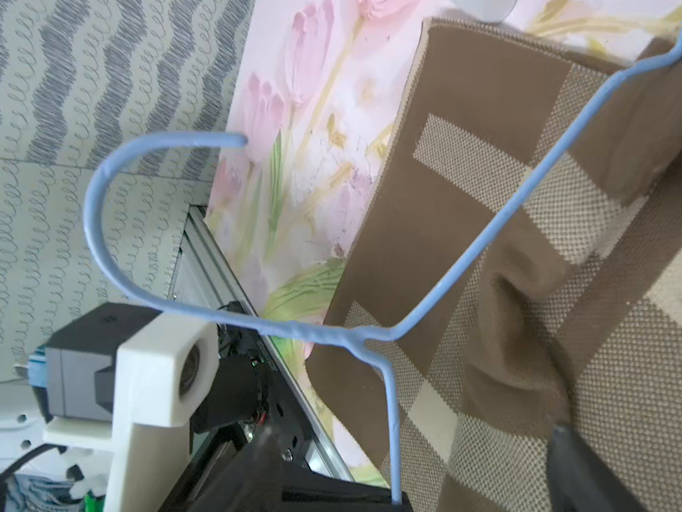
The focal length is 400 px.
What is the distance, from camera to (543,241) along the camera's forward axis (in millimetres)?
185

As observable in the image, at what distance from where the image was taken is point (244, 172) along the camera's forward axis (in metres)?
0.525

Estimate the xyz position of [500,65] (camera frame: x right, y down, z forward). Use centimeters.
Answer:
(9.7, -10.8, 22.4)

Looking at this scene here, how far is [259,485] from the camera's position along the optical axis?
8.9cm

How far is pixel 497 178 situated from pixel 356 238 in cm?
14.2

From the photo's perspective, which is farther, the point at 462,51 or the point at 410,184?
the point at 410,184

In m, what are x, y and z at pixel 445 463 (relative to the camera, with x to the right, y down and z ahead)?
(0.070, 0.124, 0.264)

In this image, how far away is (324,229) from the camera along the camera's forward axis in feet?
1.266

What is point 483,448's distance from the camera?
8.65 inches

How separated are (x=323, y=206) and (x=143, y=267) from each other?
420 millimetres

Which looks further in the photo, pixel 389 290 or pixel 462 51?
pixel 389 290

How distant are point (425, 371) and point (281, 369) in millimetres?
210

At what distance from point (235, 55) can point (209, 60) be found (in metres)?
0.036

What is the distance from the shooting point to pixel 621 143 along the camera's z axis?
14.8cm

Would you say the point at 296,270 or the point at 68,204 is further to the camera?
the point at 68,204

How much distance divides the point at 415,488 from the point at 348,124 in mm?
271

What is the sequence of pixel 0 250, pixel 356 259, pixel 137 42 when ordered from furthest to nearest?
pixel 0 250
pixel 137 42
pixel 356 259

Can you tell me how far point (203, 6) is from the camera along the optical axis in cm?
53.5

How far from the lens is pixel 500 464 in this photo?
211 millimetres

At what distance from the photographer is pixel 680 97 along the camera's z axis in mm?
125

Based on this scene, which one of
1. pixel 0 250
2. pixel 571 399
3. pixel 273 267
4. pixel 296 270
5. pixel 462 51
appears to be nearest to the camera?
pixel 571 399

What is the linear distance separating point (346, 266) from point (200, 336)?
18.0cm

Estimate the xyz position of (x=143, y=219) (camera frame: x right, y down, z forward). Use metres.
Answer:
(-0.282, -0.054, 0.650)
